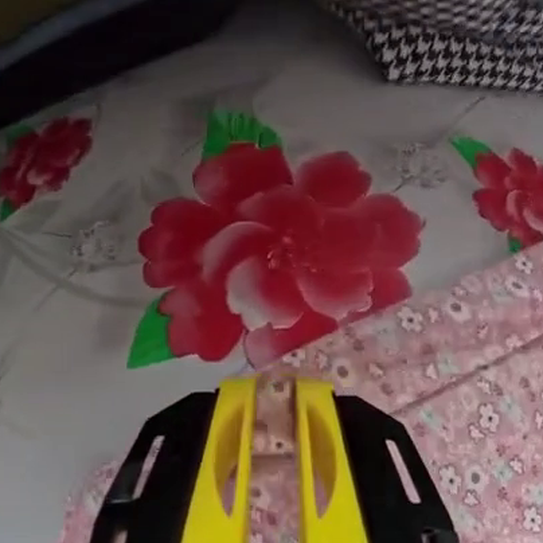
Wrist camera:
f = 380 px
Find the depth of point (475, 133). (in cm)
I'd estimate 21.9 cm.
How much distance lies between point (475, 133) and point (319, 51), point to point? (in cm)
Around 11.6 cm, point to point.
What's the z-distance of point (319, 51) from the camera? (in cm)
The camera is 24.9 cm from point (319, 51).
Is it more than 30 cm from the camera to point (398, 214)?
No.
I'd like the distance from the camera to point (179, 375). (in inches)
6.6 in, roughly.
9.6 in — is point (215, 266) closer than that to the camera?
Yes.
